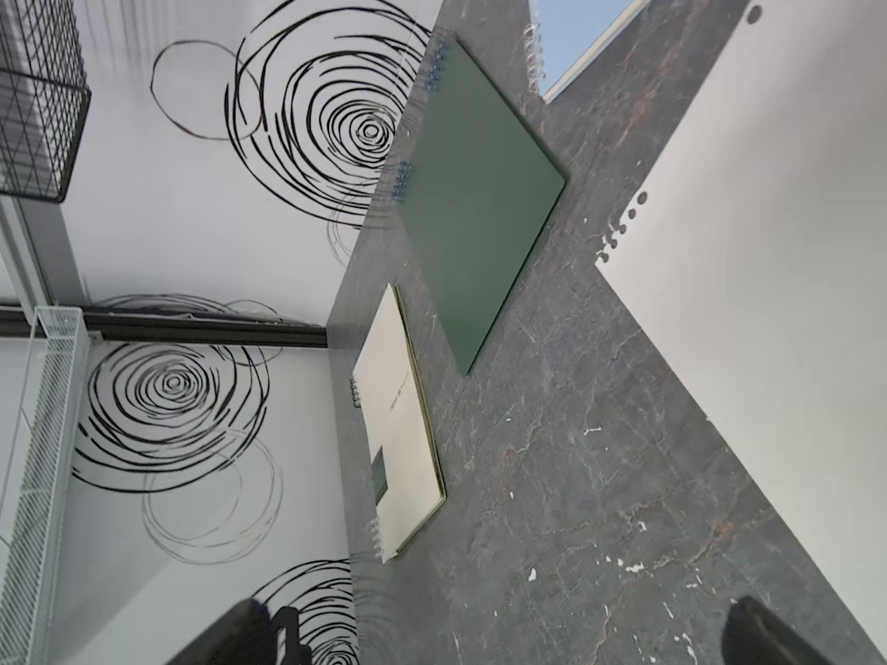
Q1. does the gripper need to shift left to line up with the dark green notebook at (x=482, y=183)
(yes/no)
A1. yes

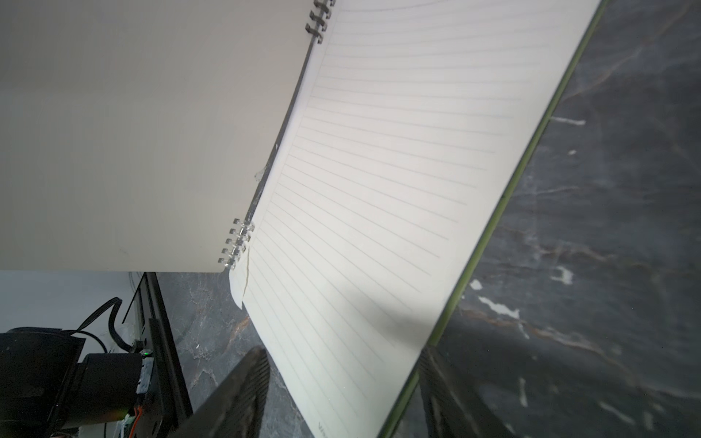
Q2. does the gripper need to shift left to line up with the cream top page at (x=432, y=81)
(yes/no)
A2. no

